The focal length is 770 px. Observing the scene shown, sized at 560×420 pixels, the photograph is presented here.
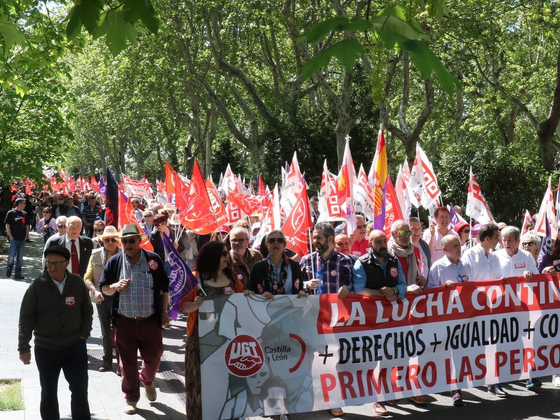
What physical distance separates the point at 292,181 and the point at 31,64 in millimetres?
3895

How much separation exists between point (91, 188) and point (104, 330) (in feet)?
116

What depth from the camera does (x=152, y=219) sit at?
36.5 ft

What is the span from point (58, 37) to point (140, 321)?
4.62 metres

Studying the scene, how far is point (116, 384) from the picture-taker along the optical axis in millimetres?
7742

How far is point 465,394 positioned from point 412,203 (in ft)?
18.1

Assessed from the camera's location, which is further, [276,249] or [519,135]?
[519,135]

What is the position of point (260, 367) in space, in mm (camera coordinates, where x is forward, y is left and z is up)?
(6370, 159, -1306)

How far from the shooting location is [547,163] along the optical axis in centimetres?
1318

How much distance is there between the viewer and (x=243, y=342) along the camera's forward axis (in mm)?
6355

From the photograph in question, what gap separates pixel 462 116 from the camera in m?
37.7

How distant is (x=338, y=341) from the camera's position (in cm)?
667

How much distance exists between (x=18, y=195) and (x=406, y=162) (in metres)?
12.7

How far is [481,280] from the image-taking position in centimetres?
744

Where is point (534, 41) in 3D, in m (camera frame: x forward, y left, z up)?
(28.52, -9.53, 6.31)

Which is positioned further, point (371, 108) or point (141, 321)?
point (371, 108)

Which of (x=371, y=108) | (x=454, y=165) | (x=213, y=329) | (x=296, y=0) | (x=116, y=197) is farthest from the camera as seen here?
(x=371, y=108)

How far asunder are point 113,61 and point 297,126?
294 inches

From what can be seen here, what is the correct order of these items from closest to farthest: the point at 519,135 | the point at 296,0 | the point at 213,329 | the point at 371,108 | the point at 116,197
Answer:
the point at 213,329, the point at 116,197, the point at 296,0, the point at 371,108, the point at 519,135

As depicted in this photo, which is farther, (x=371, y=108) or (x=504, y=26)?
(x=371, y=108)

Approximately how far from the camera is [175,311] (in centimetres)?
681

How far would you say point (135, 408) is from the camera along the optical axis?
6787mm

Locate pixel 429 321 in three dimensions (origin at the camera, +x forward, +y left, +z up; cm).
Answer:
(697, -136, -102)
